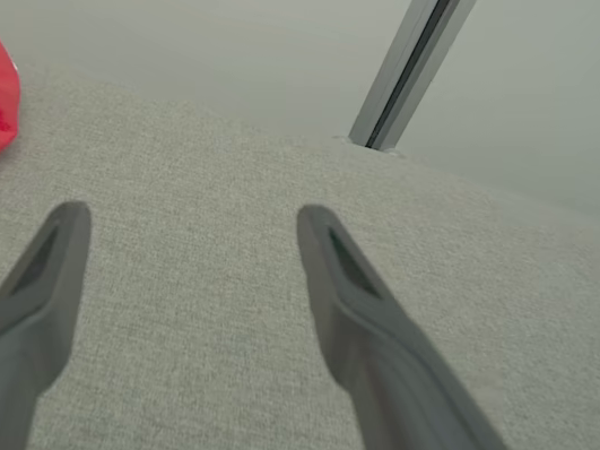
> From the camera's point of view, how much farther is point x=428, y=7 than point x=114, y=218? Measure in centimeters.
Around 41.4 centimetres.
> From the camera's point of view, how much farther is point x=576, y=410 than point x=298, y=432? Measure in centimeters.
Around 6.5 centimetres.
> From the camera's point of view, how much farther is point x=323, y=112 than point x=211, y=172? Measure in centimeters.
Around 41.1 centimetres.
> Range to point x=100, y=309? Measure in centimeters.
Around 21.9 centimetres.
